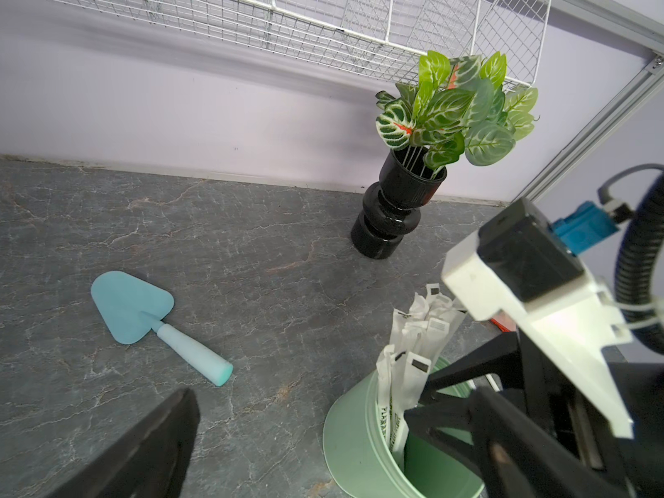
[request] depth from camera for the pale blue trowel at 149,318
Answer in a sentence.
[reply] I'd say 34.6cm.
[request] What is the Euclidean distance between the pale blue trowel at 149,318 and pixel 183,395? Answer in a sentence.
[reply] That's roughly 31.8cm.
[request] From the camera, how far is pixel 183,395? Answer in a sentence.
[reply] The depth is 8.8cm.
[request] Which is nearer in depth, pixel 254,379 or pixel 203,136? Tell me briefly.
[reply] Looks like pixel 254,379.
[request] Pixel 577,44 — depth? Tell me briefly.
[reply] Roughly 50.9cm.
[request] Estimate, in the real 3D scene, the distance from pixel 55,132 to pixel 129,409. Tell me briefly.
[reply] Straight line: 43.7cm.
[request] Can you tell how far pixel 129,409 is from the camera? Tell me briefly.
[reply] 29.8cm or so.
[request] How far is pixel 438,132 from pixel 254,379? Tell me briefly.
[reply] Roughly 34.7cm in a straight line.
